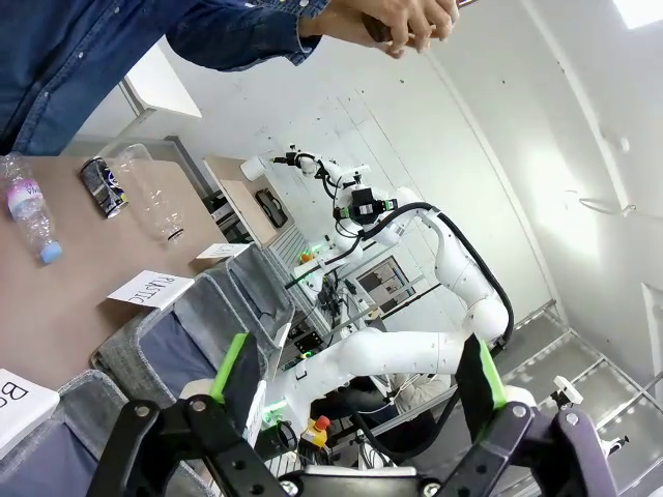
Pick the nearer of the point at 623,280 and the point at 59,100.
point at 59,100
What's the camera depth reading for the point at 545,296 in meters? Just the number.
3.58
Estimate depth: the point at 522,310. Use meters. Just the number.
3.65
